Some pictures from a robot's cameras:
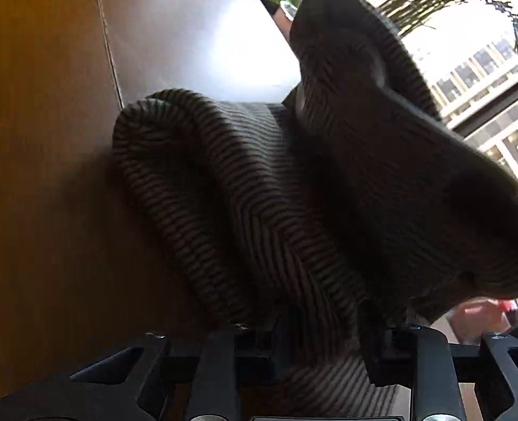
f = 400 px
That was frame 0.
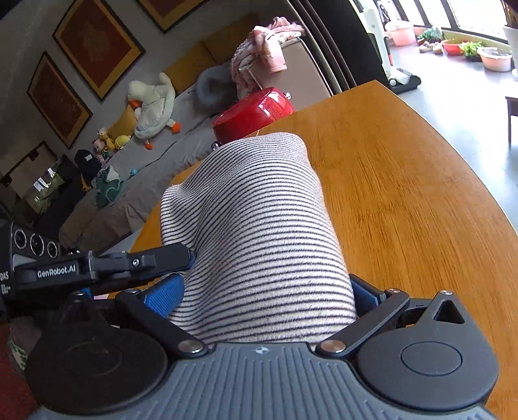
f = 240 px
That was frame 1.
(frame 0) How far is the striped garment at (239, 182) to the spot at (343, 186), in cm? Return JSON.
{"estimate_cm": 3.8}
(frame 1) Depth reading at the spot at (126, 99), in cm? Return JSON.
{"estimate_cm": 170.1}
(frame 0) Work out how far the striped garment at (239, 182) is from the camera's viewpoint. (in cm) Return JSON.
{"estimate_cm": 14.5}
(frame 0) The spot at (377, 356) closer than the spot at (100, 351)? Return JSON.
{"estimate": true}
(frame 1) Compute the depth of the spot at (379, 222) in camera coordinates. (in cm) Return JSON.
{"estimate_cm": 17.3}
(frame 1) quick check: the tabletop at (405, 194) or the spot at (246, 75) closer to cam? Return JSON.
{"estimate": "tabletop at (405, 194)"}
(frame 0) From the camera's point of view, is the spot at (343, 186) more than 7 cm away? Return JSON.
{"estimate": true}
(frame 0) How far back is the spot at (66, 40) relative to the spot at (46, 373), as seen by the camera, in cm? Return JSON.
{"estimate_cm": 8.9}
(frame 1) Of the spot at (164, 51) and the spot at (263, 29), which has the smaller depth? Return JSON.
{"estimate": "spot at (263, 29)"}
